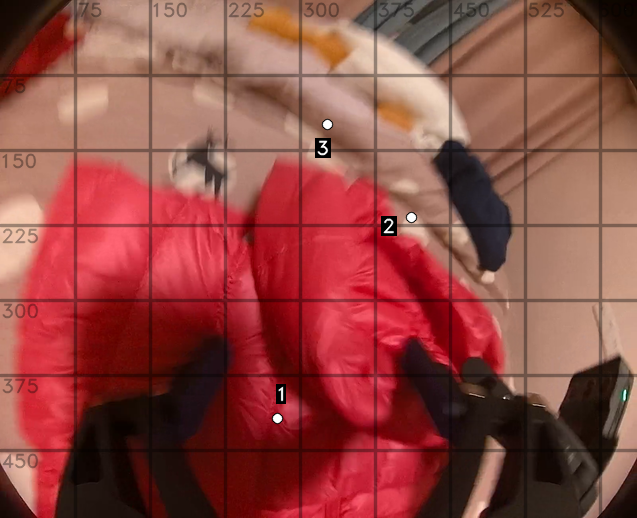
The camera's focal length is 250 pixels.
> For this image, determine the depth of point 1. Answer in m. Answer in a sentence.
From where the picture was taken, point 1 is about 0.097 metres away.
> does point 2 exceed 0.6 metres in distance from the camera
No
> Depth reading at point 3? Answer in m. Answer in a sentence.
The depth of point 3 is 0.298 metres.
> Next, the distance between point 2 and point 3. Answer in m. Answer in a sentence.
The distance of point 2 from point 3 is about 0.217 metres.
